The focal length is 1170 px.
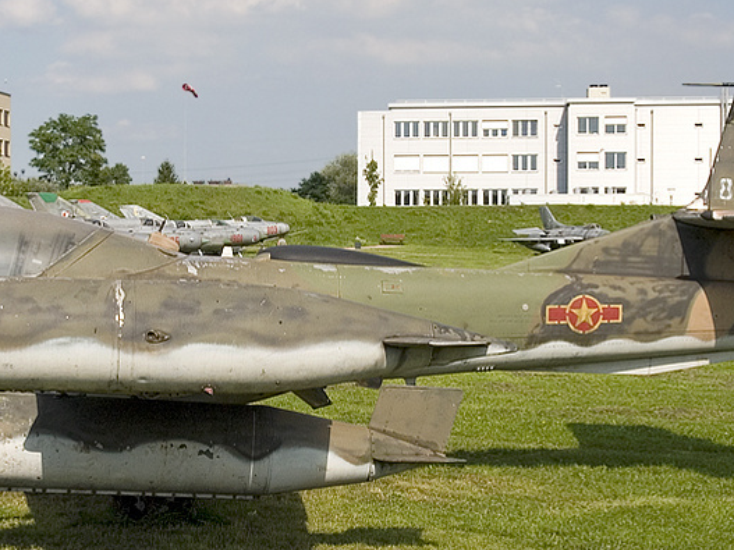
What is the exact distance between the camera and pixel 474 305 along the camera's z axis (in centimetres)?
975

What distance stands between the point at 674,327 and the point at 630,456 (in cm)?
211

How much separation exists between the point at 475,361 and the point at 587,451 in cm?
343

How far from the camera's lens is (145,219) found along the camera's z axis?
37705 mm

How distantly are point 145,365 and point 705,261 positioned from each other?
19.5ft

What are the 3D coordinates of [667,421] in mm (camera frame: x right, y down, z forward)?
(3528, 1731, 14089)

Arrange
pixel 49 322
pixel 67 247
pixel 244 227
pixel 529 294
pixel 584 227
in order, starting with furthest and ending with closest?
pixel 584 227, pixel 244 227, pixel 529 294, pixel 67 247, pixel 49 322

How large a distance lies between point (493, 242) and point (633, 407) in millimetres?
50764

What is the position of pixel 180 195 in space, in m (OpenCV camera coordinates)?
(-12.71, -5.41, 78.89)

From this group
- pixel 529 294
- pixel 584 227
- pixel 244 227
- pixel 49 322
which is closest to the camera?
pixel 49 322

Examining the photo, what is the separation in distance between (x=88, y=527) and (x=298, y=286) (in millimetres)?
2466

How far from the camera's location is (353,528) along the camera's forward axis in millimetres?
8726

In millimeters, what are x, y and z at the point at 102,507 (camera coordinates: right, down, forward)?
(-2097, 1847, 9071)

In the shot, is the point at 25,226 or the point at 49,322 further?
the point at 25,226

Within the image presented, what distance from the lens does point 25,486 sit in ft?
22.6

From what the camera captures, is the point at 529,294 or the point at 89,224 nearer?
the point at 89,224

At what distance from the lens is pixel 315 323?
641 cm

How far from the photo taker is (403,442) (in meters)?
7.29

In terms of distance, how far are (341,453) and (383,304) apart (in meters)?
2.53

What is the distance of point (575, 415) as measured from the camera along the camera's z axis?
47.3 feet

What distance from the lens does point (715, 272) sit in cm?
1043

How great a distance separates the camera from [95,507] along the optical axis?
9.04m

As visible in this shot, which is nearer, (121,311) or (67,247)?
(121,311)
